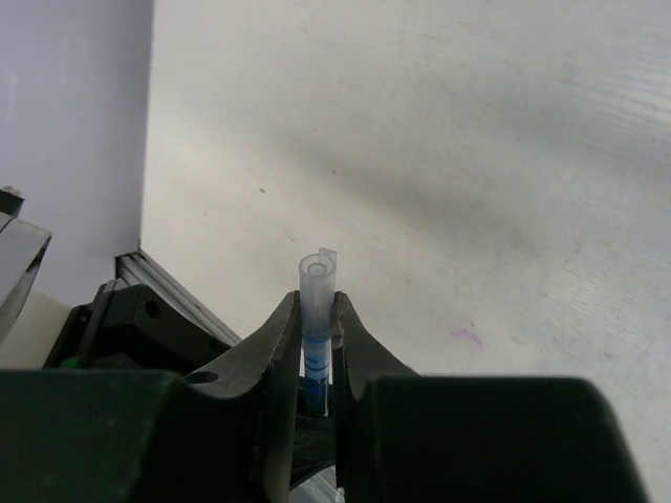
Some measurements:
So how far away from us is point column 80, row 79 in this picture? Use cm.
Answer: 54.7 cm
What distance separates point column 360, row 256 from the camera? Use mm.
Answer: 399 mm
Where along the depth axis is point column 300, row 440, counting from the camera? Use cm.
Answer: 17.4 cm
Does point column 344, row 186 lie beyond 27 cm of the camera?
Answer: Yes
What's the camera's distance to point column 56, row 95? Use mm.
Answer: 536 mm
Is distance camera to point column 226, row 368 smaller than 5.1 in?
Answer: Yes
